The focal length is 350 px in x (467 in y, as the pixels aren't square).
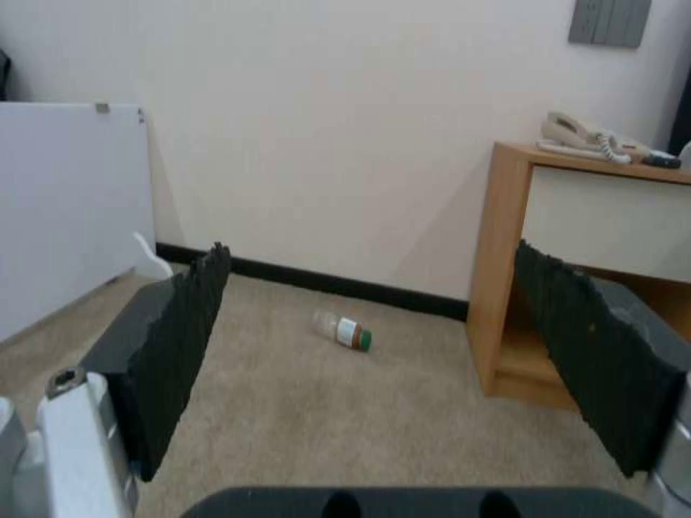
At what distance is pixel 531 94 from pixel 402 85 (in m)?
0.351

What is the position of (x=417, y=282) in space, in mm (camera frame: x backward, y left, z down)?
(-1142, -232, 61)

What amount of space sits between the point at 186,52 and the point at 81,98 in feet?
1.377

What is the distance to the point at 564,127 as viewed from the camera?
0.853 m

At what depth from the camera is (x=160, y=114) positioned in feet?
3.719

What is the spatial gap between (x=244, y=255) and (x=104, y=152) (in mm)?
465

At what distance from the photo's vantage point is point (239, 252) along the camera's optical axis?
122.0cm

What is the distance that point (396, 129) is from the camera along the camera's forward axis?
3.365 feet

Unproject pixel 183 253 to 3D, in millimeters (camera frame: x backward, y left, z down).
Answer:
(-1250, 589, -10)

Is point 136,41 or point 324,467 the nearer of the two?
point 324,467

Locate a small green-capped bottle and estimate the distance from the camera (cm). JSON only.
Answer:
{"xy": [345, 332], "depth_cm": 94.4}

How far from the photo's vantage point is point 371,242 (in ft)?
3.716

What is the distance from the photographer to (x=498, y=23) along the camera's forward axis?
915 mm

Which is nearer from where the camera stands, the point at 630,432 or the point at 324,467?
the point at 630,432

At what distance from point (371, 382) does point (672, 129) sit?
0.893 m

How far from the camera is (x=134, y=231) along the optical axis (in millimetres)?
1147

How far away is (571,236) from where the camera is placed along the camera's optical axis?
72.1 centimetres

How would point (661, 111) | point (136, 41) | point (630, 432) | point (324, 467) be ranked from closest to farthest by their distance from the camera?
point (630, 432) → point (324, 467) → point (661, 111) → point (136, 41)
